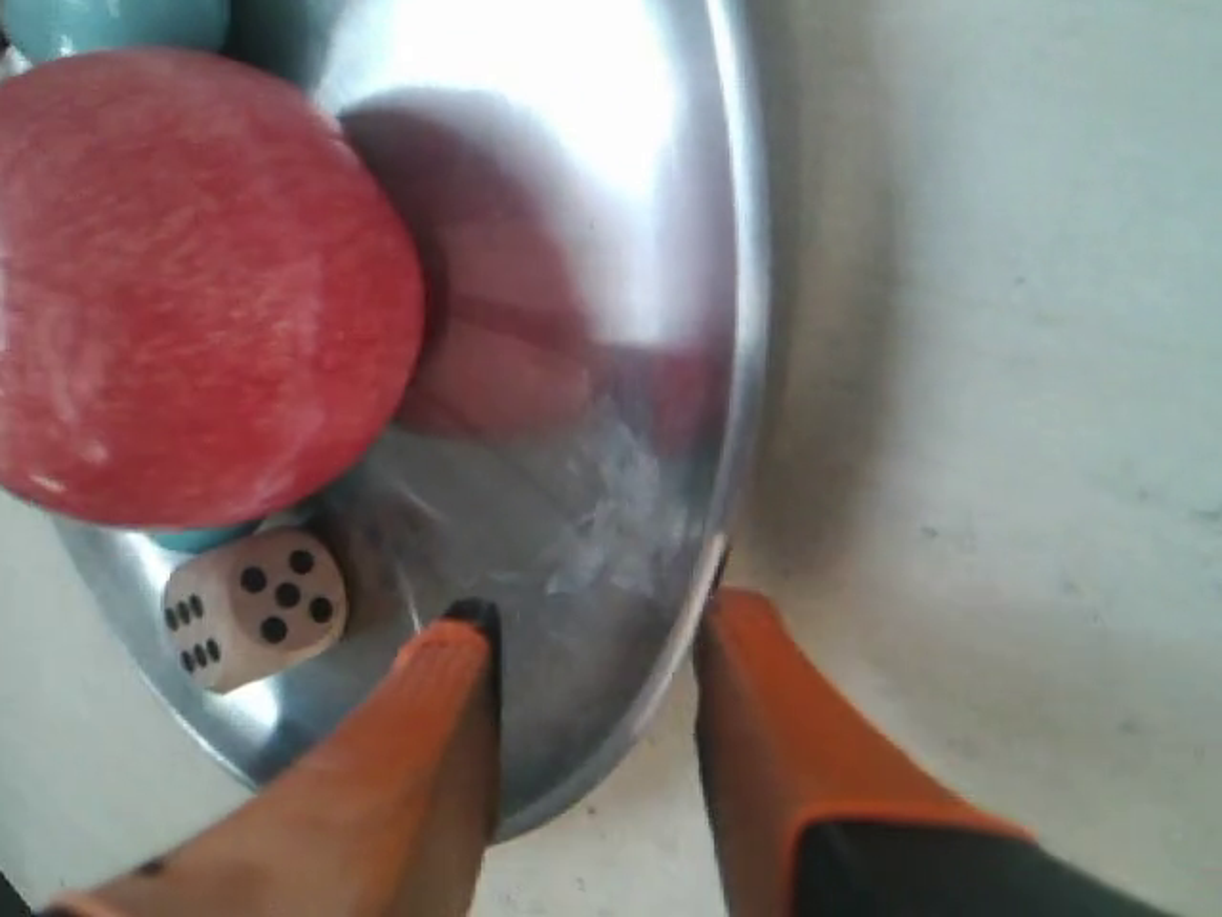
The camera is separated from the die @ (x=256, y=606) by 0.19 m.
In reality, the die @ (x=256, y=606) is 0.04 m wide.
